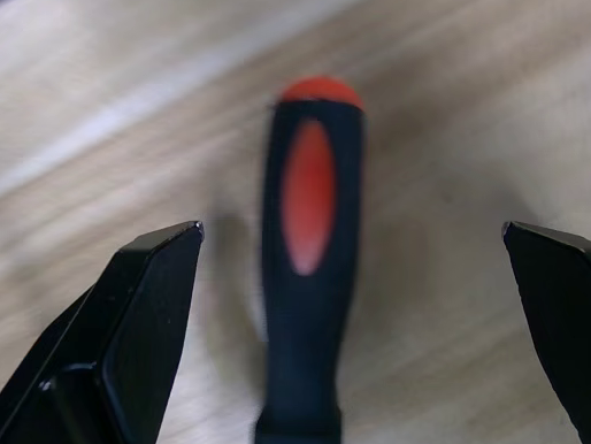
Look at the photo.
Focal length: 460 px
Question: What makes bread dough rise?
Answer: Yeast

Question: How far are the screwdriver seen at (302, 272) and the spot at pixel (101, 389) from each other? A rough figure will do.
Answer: 50 mm

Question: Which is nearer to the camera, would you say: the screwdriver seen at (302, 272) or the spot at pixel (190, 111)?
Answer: the screwdriver seen at (302, 272)

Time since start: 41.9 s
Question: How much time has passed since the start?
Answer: 41.9 s

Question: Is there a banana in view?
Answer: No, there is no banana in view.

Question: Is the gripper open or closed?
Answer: The gripper is open.

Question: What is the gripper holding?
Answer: Nothing

